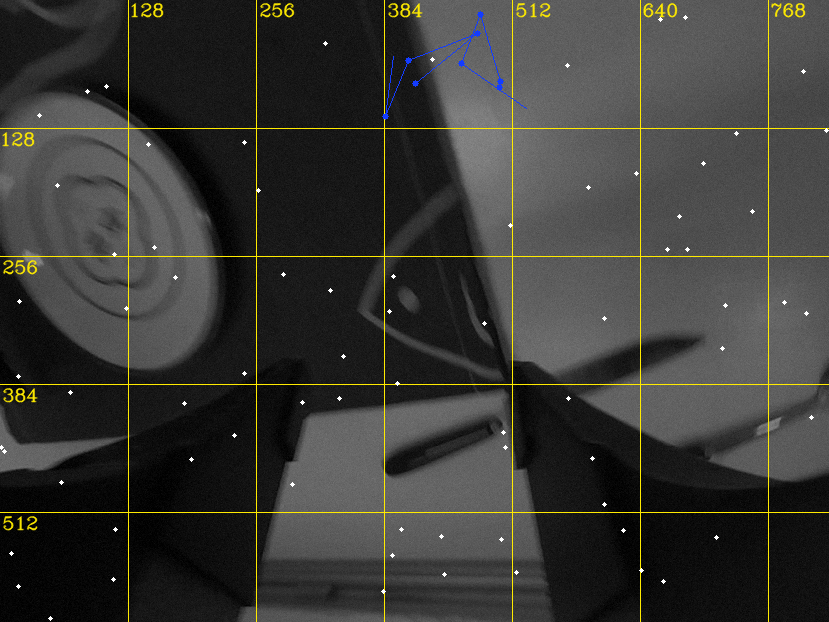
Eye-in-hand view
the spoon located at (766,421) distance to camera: 0.240 metres
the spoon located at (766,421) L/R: Right
